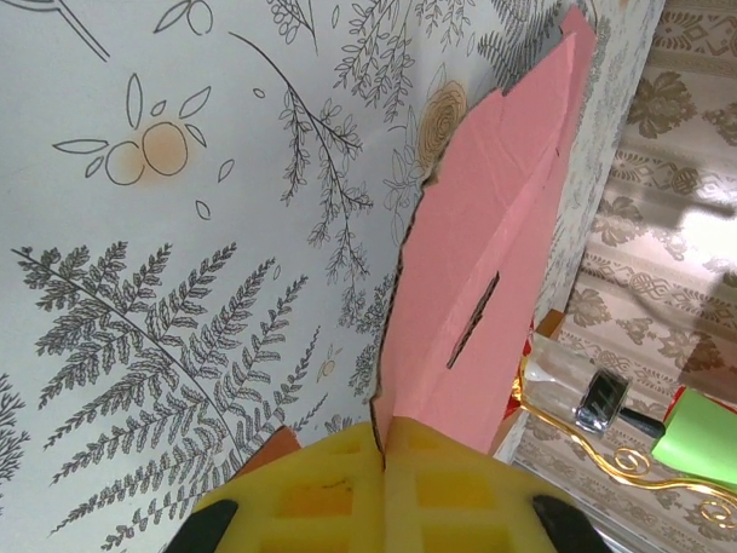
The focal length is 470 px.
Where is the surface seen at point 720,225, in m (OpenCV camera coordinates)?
(0.384, -0.055, 0.503)

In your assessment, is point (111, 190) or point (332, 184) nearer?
point (111, 190)

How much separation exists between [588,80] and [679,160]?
9.20 inches

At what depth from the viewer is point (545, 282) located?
494mm

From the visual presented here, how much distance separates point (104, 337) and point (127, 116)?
5.4 cm

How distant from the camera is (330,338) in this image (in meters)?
0.202

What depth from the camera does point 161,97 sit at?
10.5 cm

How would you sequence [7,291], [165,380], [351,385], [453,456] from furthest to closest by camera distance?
[351,385] → [165,380] → [7,291] → [453,456]

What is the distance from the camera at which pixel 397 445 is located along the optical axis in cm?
7.9

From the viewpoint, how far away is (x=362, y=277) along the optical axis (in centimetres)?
20.3

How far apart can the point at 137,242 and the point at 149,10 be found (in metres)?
0.051

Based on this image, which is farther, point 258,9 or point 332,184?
point 332,184

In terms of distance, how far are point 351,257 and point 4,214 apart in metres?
0.117

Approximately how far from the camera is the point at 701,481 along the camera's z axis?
449mm

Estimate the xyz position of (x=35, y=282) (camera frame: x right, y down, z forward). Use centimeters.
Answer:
(-7.1, 0.1, 10.0)

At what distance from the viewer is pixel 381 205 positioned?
0.192 m

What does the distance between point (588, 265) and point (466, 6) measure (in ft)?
1.702

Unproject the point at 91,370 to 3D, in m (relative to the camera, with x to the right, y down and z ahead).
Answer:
(-0.070, 0.024, 0.119)

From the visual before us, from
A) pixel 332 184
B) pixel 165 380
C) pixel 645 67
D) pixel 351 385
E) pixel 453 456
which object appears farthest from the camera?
pixel 645 67

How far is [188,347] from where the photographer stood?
0.141 m

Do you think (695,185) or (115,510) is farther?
(695,185)

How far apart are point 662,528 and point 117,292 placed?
0.937 m

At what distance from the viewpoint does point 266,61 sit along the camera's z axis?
0.122 metres
